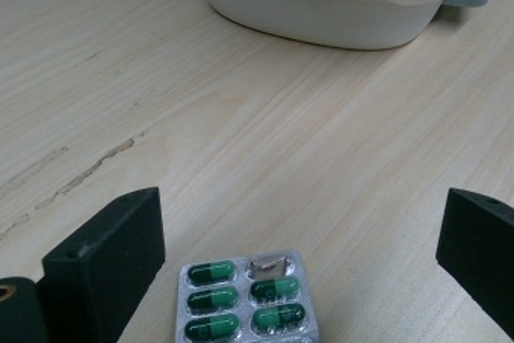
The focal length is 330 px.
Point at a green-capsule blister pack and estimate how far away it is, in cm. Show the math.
Pixel: (247, 319)
Opposite edges: (177, 306), (312, 306)
Apparent size = 312 - 177 = 135 px
Real size ≈ 5.8 cm
Distance = focal length · real size / apparent size = 330 · 5.8 / 135 = 14.2 cm
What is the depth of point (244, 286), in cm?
14.6
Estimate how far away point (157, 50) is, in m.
0.23
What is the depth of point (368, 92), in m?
0.21
